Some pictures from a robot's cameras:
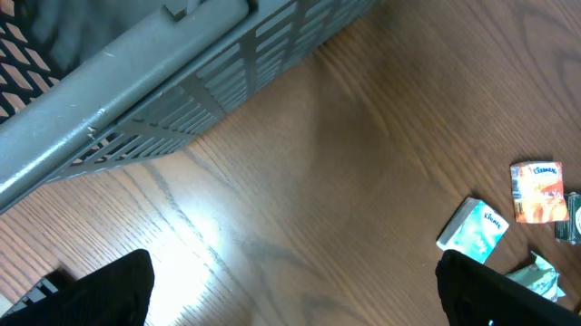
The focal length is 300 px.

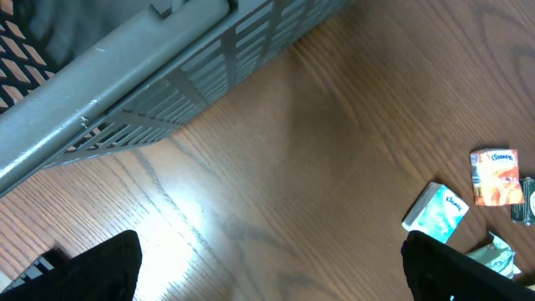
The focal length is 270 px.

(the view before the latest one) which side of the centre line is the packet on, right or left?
right
